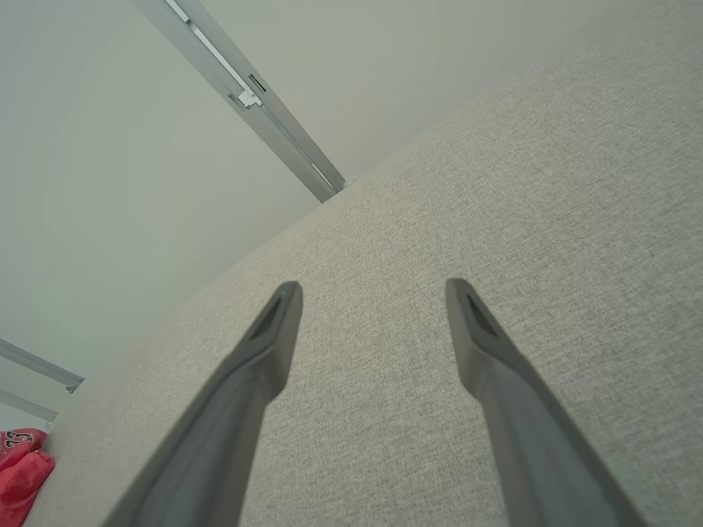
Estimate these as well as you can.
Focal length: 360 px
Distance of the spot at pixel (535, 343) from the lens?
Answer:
Around 6.6 inches
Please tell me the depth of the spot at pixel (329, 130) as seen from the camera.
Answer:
Around 27.3 inches
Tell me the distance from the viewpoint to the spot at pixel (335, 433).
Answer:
Around 8.0 inches
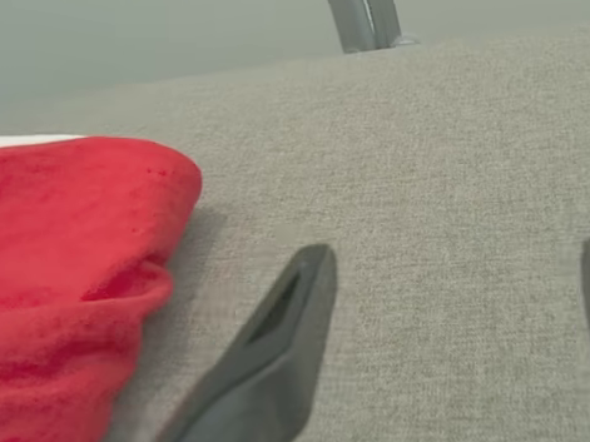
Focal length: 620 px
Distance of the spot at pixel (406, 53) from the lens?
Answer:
Around 15.4 inches
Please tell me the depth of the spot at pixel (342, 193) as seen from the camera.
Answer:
Around 10.6 inches
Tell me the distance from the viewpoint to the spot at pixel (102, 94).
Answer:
Around 18.4 inches
